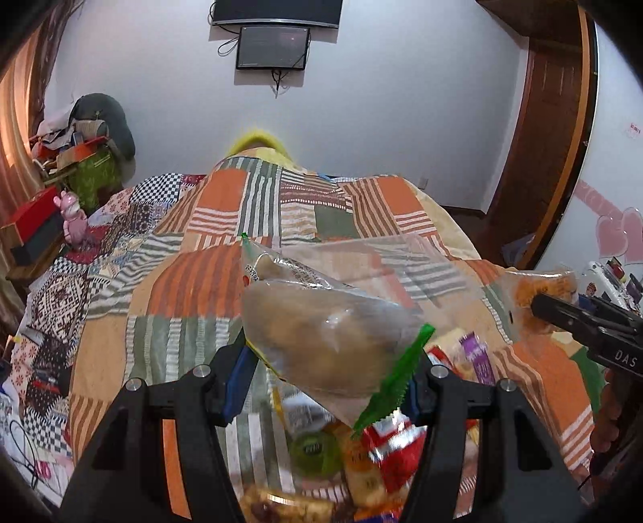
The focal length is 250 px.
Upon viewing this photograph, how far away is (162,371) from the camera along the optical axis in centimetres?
22.4

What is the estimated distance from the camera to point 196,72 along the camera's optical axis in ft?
3.283

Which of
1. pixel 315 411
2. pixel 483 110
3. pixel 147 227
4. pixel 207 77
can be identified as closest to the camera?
pixel 315 411

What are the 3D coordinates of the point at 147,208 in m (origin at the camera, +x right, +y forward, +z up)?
(-0.678, 0.762, 0.201)

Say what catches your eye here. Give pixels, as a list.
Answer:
- clear plastic bin (382, 262)
- wooden door (555, 141)
- pink toy (74, 221)
- red box (28, 217)

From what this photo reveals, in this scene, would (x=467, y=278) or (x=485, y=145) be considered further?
(x=485, y=145)

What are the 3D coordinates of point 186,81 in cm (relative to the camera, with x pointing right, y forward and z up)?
(-81.8, 101.4, 107.2)

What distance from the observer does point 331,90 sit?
50.02 inches

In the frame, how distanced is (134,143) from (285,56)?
1101 millimetres

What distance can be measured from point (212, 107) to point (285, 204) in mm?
1129

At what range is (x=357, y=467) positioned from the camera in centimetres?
14.4

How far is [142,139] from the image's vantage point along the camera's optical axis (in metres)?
1.140

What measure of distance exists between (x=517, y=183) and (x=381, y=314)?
2.412 m

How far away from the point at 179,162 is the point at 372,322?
170.9cm

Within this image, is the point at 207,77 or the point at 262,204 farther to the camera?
the point at 207,77

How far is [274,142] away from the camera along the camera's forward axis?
140.2 cm

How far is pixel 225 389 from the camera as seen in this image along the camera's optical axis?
0.223ft

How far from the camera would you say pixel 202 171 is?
141.6 centimetres
